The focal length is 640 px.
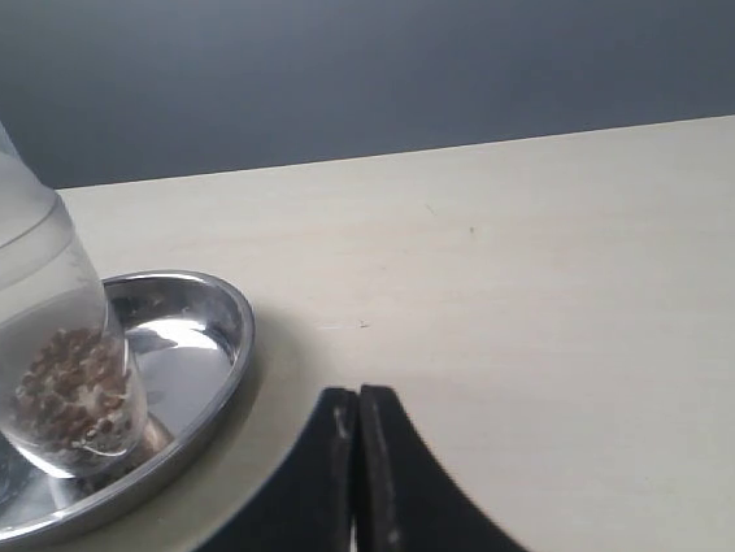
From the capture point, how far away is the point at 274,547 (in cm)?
6.8

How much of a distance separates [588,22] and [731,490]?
626 millimetres

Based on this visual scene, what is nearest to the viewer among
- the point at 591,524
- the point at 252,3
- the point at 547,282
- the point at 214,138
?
the point at 591,524

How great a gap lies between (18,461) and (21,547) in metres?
0.08

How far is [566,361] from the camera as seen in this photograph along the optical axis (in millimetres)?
357

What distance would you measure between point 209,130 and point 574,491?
83.9 cm

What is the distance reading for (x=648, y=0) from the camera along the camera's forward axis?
2.383 feet

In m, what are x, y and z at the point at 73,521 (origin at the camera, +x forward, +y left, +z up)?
(0.295, 0.134, -0.112)

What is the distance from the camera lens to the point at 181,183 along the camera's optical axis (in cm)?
69.1

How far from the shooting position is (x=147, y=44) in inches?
35.48

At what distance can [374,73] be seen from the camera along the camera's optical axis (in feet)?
2.79

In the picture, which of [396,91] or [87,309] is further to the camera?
[396,91]

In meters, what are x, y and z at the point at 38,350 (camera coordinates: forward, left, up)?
(0.300, 0.153, -0.034)

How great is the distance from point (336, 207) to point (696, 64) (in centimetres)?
48.8

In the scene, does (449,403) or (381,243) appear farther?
(381,243)

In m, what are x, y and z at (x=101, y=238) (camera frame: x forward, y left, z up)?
(0.614, 0.254, 0.036)

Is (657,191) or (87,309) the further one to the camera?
(657,191)

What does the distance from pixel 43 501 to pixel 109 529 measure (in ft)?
0.18

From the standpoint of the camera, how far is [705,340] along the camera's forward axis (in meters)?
0.35

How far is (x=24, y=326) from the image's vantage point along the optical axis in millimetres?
294

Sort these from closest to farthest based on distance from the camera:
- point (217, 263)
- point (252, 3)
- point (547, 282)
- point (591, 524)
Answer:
point (591, 524) → point (547, 282) → point (217, 263) → point (252, 3)

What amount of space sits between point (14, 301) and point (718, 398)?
1.097ft

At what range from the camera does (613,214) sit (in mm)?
468
